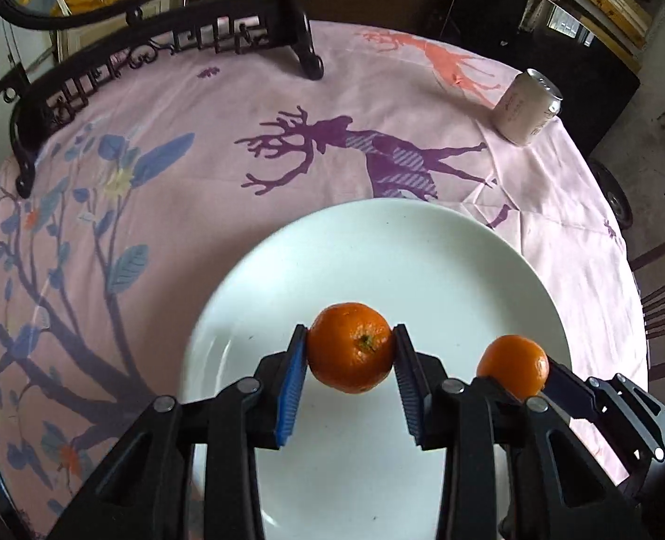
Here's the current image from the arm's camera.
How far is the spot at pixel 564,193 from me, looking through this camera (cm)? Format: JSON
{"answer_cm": 25.2}

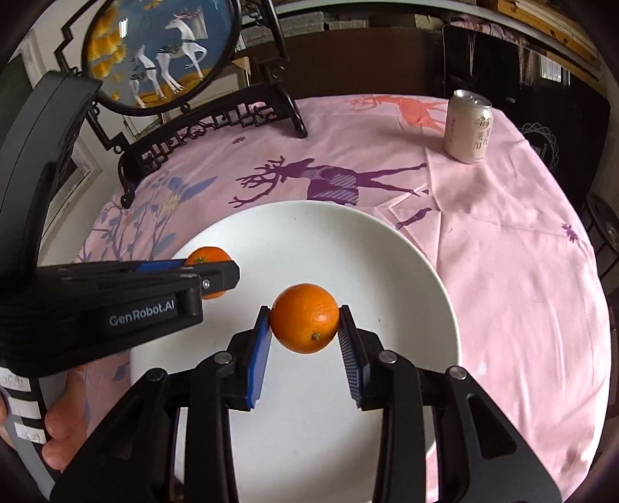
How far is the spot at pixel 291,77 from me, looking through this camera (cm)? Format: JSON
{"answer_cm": 83.7}

